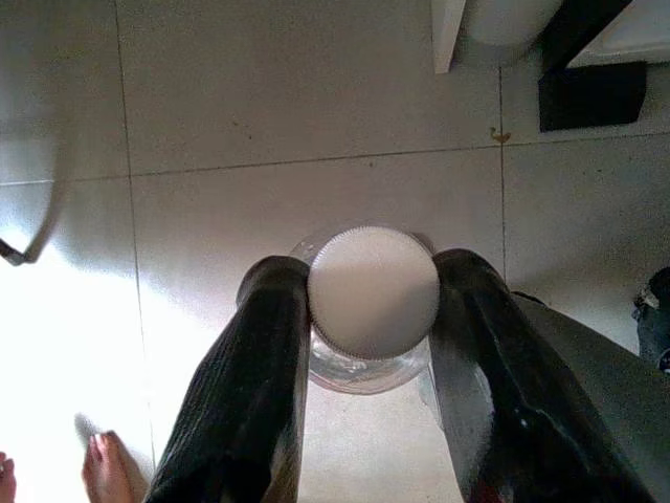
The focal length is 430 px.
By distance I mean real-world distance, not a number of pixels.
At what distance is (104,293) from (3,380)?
27.9 cm

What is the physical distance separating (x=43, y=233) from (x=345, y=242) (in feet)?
2.694

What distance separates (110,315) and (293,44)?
53.5 centimetres

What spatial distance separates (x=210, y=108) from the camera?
65.7 centimetres

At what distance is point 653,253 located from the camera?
57.2 centimetres

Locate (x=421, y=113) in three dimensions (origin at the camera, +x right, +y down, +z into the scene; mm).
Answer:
(117, -194, 604)

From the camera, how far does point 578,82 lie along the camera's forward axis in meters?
0.537

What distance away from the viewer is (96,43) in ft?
2.232

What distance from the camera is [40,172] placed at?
72.0cm

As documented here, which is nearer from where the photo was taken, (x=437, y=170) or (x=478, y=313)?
(x=478, y=313)

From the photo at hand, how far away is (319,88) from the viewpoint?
624 mm

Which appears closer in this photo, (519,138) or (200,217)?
(519,138)

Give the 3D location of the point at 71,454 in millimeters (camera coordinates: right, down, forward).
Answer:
(-485, 370, 771)

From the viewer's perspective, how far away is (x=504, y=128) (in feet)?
1.931

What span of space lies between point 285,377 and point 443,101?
0.603 metres

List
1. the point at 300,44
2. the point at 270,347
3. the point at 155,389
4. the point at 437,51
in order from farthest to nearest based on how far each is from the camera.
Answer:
the point at 155,389 > the point at 300,44 > the point at 437,51 > the point at 270,347

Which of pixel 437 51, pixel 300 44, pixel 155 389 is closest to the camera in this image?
pixel 437 51

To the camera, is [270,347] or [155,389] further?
[155,389]

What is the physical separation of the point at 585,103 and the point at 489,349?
59.8 cm

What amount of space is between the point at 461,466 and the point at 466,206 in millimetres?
562

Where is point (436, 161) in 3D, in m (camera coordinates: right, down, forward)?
(0.138, -0.126, 0.607)

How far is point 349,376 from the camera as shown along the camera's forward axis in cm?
10.7

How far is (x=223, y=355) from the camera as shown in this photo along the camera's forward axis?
6.4 centimetres
